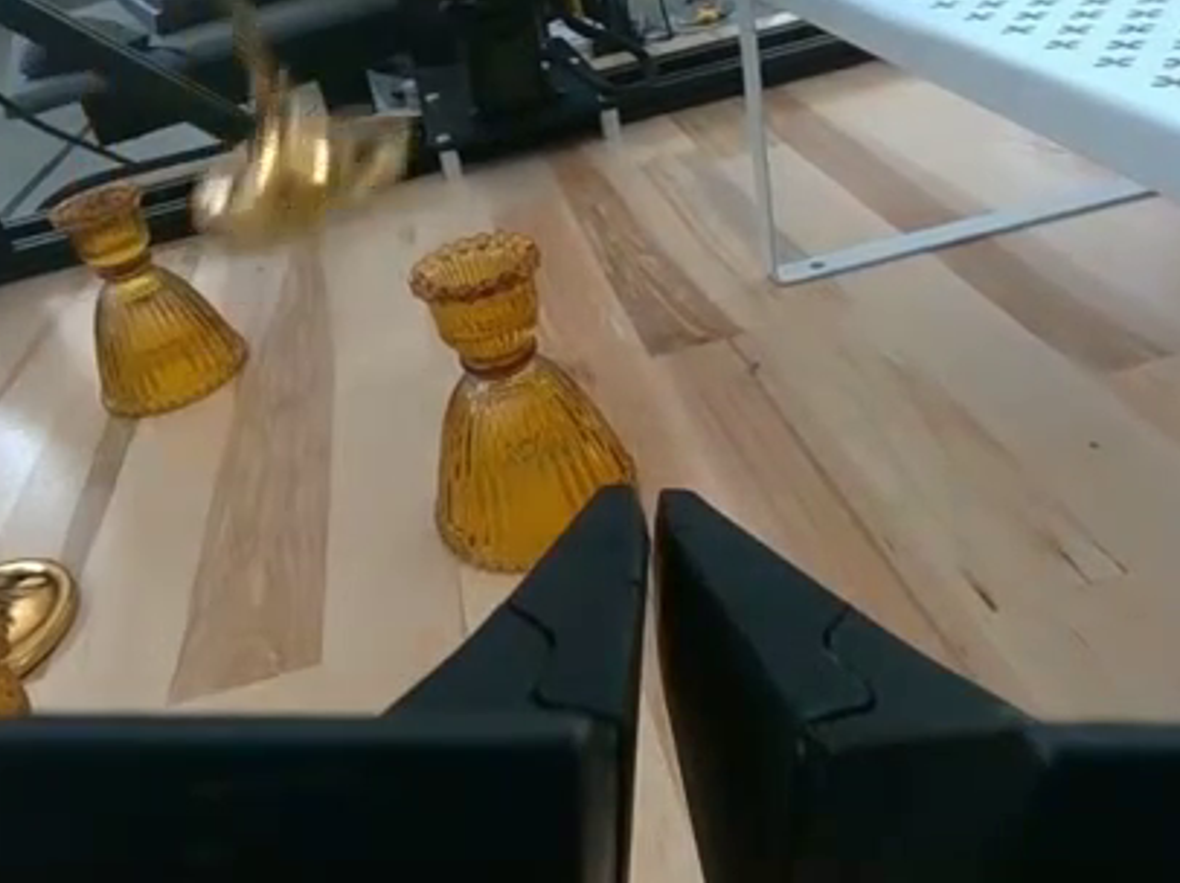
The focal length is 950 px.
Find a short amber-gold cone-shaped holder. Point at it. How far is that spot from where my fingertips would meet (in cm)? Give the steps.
Where the fingertips would meet: at (652, 528), depth ≈ 10.9 cm
Short amber-gold cone-shaped holder: at (172, 355), depth ≈ 41.9 cm
Ahead = object depth − fingertip depth = 41.9 − 10.9 = 31.0 cm
Right of the fingertips ≈ -18.2 cm
Down from the fingertips ≈ -2.4 cm
Straight-line distance = √(ahead² + right² + down²) = √(31.0² + (-18.2)² + (-2.4)²) = 36.0 cm
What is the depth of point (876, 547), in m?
0.27
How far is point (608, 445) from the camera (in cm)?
30.0
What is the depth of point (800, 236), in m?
0.44
